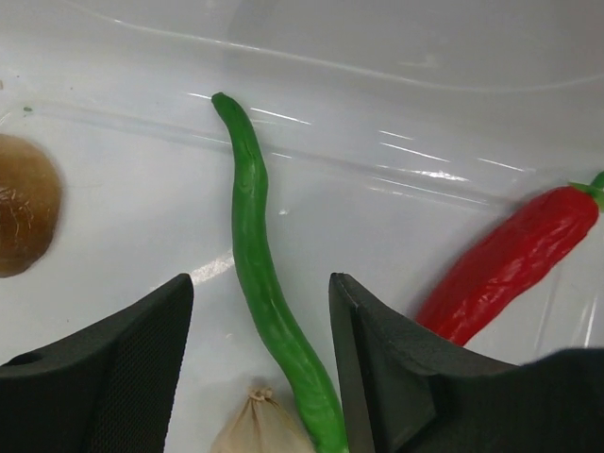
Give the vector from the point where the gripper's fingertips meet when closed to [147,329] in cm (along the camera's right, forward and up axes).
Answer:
(-2.1, -5.4, -0.4)

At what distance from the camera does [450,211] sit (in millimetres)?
210

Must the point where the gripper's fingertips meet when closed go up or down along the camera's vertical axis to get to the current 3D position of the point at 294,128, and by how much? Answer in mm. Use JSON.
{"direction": "up", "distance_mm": 70}

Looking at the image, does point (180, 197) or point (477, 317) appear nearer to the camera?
point (477, 317)

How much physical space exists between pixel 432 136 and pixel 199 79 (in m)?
0.12

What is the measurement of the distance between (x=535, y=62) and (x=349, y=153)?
0.329ft

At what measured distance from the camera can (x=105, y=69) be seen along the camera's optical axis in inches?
8.27

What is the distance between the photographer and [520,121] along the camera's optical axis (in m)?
0.21

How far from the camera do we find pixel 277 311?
0.20 meters

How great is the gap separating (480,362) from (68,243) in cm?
21.6

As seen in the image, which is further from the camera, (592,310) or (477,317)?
(592,310)

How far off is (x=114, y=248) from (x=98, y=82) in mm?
89

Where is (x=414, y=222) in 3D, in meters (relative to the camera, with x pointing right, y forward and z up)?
(0.057, 0.211, 0.002)

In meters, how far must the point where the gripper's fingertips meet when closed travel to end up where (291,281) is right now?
0.07

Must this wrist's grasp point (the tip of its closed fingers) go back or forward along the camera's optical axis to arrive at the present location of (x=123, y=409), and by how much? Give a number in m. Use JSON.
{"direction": "back", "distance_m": 0.069}

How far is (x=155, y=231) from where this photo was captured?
215 millimetres

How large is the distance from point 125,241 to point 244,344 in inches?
3.36

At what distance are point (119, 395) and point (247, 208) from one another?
0.408 ft

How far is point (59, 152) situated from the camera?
214 millimetres

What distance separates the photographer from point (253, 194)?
19.4 cm

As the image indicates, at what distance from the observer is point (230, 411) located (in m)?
0.22

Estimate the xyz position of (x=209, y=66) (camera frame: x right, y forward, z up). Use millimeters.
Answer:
(-48, 209, 82)

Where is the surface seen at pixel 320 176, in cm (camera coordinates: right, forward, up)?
(0.9, 21.1, 2.5)

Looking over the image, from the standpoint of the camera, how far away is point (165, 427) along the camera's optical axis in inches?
4.34

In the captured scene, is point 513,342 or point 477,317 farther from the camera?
point 513,342
